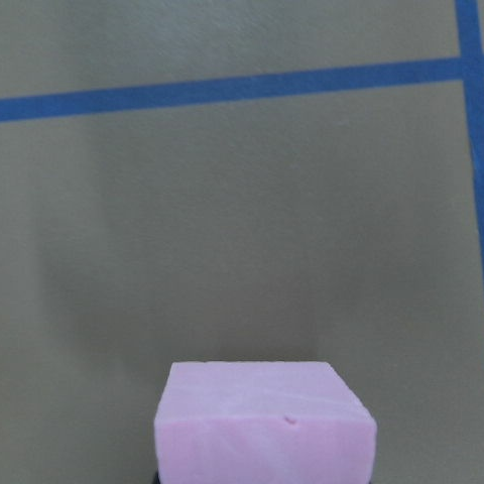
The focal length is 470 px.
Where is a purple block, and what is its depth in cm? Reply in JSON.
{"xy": [254, 422], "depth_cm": 12.5}
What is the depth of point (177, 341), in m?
0.203
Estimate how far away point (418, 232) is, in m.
0.202
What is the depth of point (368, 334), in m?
0.202
